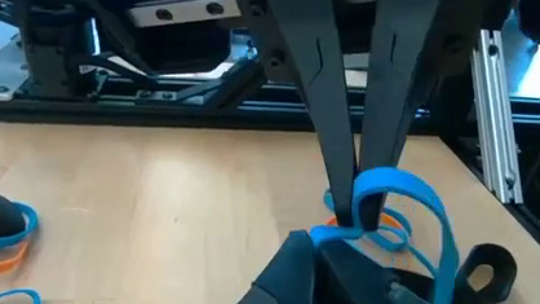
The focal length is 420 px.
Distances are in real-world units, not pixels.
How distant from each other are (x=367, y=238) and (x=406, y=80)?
0.601 ft

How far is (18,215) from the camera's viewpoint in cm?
23.8

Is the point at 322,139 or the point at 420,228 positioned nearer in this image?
the point at 322,139

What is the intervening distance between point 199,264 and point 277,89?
23.1 centimetres

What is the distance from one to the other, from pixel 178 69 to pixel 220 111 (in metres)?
0.199

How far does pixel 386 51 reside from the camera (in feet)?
0.369

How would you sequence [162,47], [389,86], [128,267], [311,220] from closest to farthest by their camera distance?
[389,86], [162,47], [128,267], [311,220]

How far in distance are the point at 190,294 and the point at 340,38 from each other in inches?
6.30

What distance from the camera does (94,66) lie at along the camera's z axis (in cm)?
37.4

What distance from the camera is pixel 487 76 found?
363mm

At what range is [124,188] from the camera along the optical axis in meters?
0.297

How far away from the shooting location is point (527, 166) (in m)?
0.445

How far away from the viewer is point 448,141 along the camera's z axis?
414mm

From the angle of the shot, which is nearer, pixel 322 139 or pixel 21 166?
pixel 322 139

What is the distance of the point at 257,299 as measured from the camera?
0.067 metres

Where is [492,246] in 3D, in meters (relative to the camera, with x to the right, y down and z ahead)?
(0.134, 0.057, 0.247)

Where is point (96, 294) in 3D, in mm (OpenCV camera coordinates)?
(-92, 75, 215)

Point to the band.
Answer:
(420,188)
